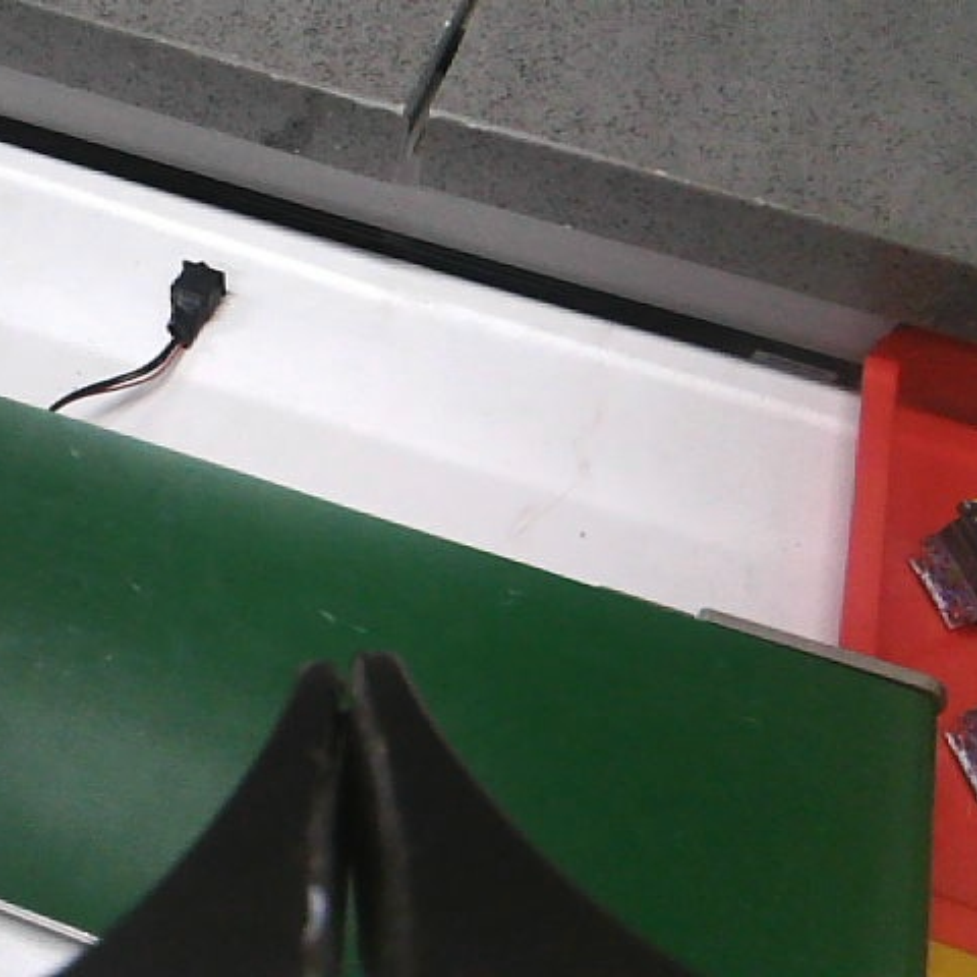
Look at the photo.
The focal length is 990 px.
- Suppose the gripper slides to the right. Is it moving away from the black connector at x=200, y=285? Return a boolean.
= True
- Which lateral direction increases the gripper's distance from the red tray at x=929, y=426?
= left
